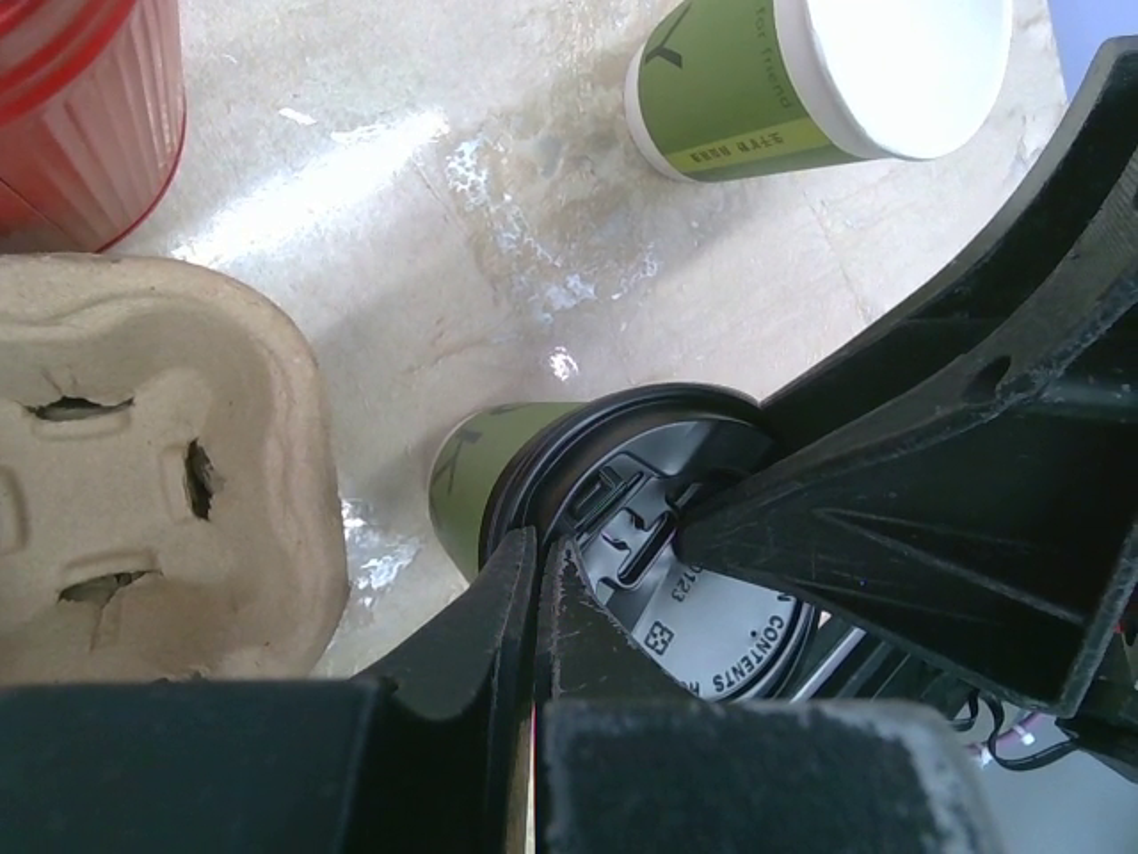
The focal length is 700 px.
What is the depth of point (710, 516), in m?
0.15
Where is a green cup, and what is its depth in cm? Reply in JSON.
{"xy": [744, 88], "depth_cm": 21.2}
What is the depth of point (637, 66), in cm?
26.4
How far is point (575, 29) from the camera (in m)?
0.26
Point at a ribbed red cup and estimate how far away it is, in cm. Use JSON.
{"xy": [93, 102], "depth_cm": 10.2}
